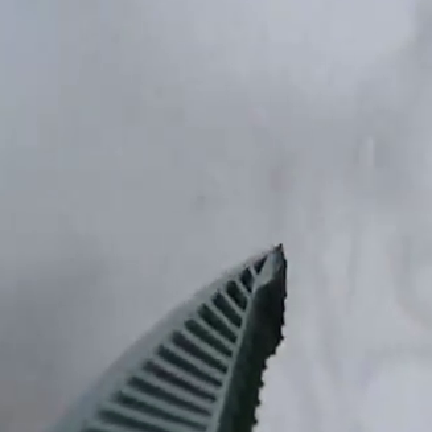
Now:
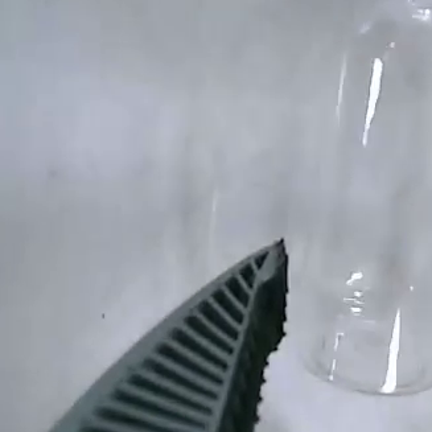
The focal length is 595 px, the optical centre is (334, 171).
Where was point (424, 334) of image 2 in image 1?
out of view
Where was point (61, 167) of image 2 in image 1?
[201, 194]
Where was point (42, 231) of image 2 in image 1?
[178, 256]
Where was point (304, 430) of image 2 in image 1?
out of view
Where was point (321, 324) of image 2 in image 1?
out of view
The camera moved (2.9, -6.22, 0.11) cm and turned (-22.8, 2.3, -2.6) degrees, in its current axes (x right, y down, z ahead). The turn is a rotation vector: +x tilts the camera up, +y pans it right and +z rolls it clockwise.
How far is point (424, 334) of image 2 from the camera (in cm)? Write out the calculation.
In image 1: out of view, so can't triangulate
Depth by eye: about 18.5 cm
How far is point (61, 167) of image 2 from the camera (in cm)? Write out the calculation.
In image 1: (201, 194)
Lens distortion: small
Corrected for the turn = (201, 194) rotated by (22.8, -2.3, 2.6) degrees = (170, -61)
Disparity in y = -61 - 167 = -228 px
Pixels from centre = -61 - 171 = -232 px
Depth = (focal length * move down - pixels from centre * move ahead) / disparity = (595 * (-6.22) - (-232) * 0.11) / (-228) = (-3700.9 - (-25.52)) / (-228) = -3675.38 / (-228) = 16.1 cm
